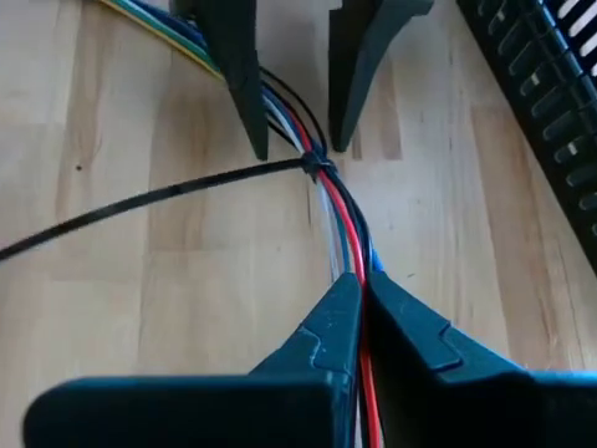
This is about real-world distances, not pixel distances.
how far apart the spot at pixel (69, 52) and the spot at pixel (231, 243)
Roughly 14.2 centimetres
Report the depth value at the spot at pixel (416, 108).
Roughly 22.7 centimetres
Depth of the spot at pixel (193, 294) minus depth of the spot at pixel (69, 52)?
Roughly -3.6 centimetres
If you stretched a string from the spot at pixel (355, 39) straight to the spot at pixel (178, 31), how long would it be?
Roughly 10.6 centimetres
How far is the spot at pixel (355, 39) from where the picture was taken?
Roughly 17.9 centimetres
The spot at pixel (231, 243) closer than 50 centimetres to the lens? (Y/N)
Y
